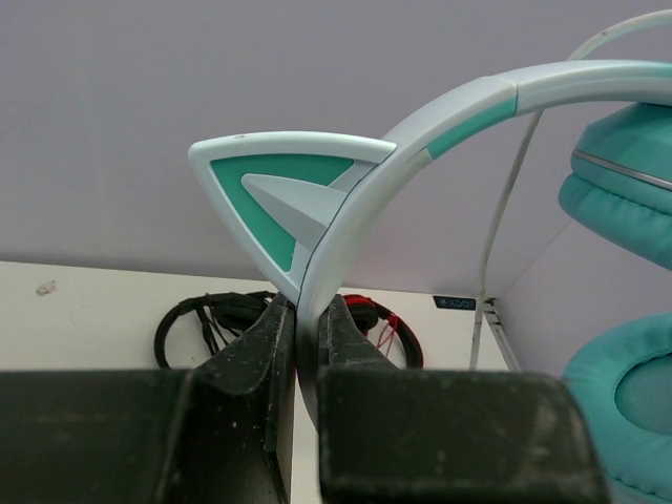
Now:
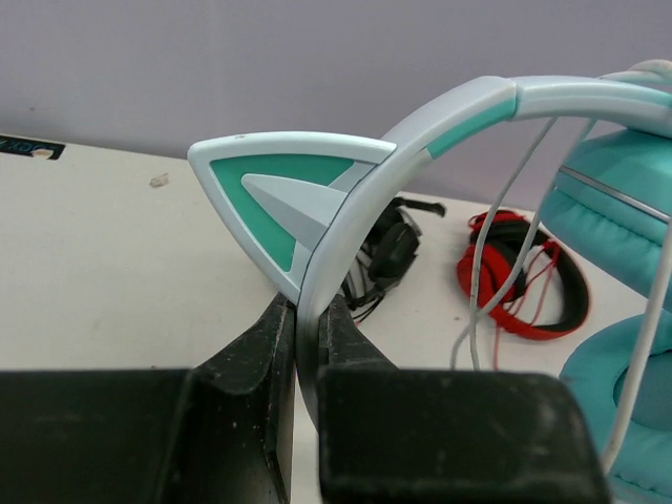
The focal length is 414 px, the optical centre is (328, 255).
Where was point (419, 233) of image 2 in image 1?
hidden
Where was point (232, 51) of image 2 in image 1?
[112, 182]
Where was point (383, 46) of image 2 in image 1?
hidden
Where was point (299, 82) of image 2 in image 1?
[173, 203]
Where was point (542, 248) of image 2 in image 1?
[387, 321]
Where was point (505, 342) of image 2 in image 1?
hidden
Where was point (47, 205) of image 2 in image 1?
out of view
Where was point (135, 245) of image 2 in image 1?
[20, 352]
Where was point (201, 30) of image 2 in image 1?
[83, 168]
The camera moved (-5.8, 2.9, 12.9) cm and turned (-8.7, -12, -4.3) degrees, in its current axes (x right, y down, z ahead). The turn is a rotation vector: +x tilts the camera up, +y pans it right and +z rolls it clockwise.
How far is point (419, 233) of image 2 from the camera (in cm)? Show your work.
Match in image 1: hidden, so can't triangulate
Depth by eye ≈ 55.7 cm
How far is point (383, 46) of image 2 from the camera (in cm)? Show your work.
Match in image 1: hidden, so can't triangulate
Depth by eye ≈ 48.1 cm
